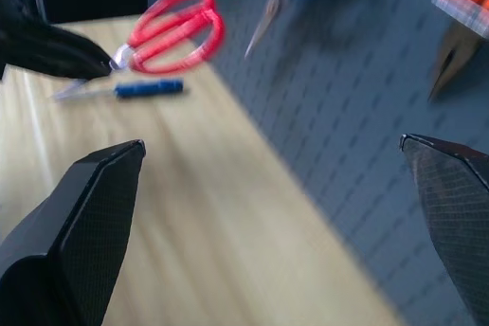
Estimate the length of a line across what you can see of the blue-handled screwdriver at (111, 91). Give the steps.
Physical span: about 16.1 cm
Opposite edges: (56, 97), (183, 85)
Apparent span = sqrt((183 - 56)^2 + (97 - 85)^2) = 128 px
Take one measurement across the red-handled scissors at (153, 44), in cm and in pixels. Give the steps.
Physical span: about 9.4 cm
Opposite edges: (115, 67), (215, 10)
Apparent span = sqrt((215 - 115)^2 + (67 - 10)^2) = 115 px
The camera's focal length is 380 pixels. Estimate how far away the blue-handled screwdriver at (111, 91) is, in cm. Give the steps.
Distance from the camera = focal length * physical span / apparent span = 380 * 16.1 / 128 = 47.8 cm
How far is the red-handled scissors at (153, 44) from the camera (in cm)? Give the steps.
Distance from the camera = focal length * physical span / apparent span = 380 * 9.4 / 115 = 31.1 cm
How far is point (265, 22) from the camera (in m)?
0.350
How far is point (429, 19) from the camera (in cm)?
23.6
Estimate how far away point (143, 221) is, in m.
0.360
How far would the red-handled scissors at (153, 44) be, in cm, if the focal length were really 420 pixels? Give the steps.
Distance from the camera = focal length * physical span / apparent span = 420 * 9.4 / 115 = 34.3 cm
